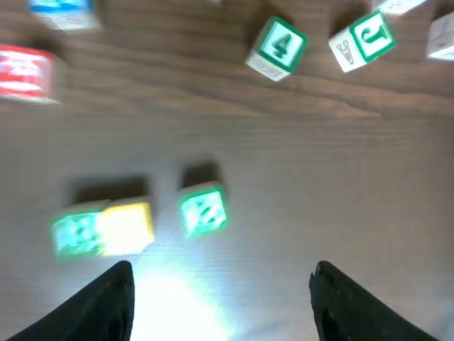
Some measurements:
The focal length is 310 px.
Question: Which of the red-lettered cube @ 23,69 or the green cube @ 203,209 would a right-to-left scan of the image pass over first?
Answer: the green cube

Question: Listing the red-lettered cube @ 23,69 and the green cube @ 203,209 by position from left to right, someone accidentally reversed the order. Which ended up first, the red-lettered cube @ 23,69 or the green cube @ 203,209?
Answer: the green cube

